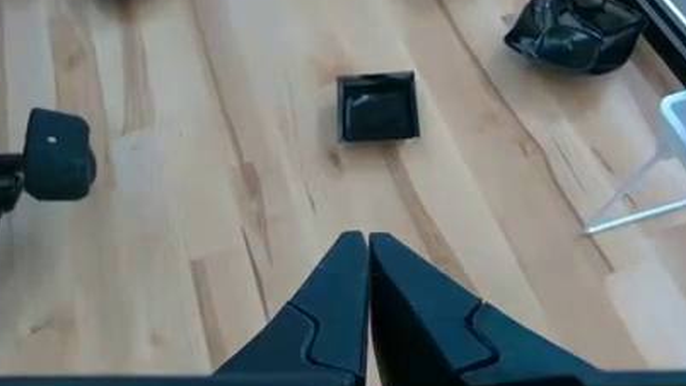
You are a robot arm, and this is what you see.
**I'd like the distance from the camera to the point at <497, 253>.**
Around 0.395m.

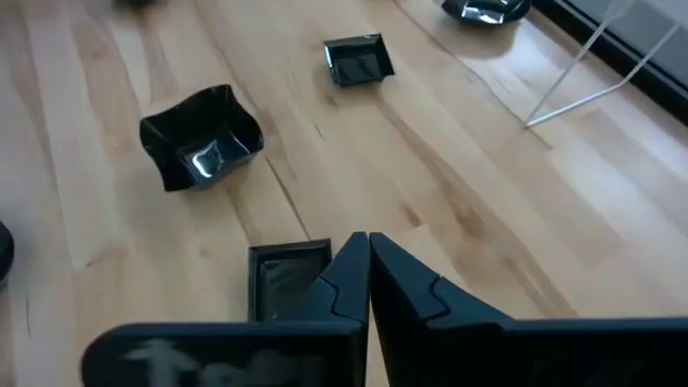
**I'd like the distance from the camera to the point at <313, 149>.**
Around 0.323m.

